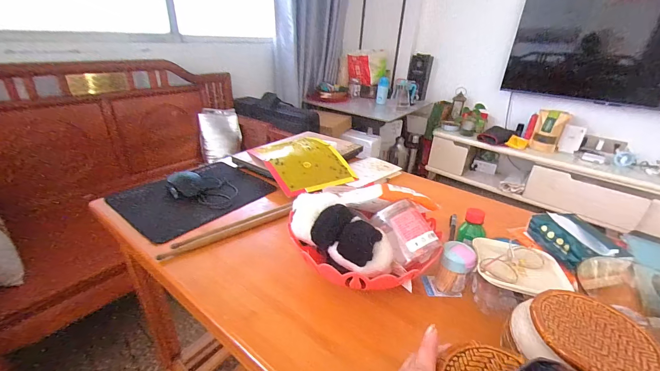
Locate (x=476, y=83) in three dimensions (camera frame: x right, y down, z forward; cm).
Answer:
(114.0, -79.1, 230.5)

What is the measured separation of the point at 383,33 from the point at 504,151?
131.2cm

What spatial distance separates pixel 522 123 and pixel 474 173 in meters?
0.470

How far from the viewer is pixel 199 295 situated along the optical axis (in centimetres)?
43.7

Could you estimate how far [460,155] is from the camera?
2.128 metres

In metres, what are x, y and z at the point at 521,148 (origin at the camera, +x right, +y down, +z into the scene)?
(1.259, -0.242, 1.945)

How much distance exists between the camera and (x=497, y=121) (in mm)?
2265

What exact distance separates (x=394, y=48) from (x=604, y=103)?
1463 mm

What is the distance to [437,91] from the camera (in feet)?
8.082

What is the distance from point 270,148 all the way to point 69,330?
0.824m

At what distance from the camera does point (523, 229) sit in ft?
1.881

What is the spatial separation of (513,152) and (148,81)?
2.178m

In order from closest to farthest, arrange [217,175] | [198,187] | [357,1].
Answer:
[198,187]
[217,175]
[357,1]

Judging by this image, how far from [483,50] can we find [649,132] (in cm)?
111.1

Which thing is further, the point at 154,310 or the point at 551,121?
the point at 551,121

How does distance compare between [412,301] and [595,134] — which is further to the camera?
[595,134]

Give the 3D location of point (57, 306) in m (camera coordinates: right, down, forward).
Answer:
(-0.783, 0.347, 0.852)

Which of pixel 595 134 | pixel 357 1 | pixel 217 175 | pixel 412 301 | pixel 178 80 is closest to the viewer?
pixel 412 301

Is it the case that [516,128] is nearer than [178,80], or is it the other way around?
[178,80]

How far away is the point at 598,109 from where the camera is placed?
1.868 m

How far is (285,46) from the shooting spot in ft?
6.212

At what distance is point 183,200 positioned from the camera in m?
0.644

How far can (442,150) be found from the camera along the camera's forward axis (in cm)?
221.1
